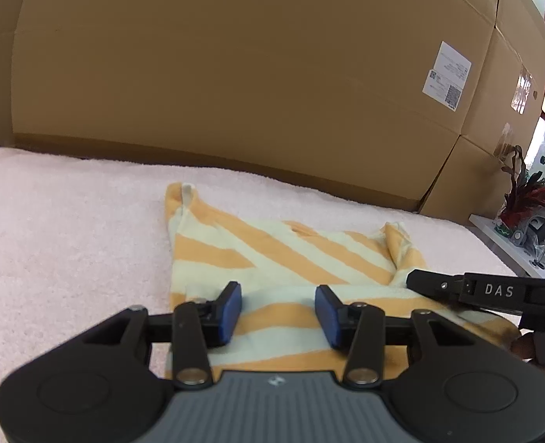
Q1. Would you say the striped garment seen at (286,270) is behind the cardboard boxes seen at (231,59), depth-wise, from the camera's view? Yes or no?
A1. no

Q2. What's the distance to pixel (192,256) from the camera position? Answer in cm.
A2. 18.9

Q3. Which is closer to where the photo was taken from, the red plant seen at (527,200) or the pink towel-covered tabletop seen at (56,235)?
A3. pink towel-covered tabletop

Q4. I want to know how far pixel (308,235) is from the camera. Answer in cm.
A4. 26.9

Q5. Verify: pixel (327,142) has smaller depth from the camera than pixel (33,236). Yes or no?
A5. no

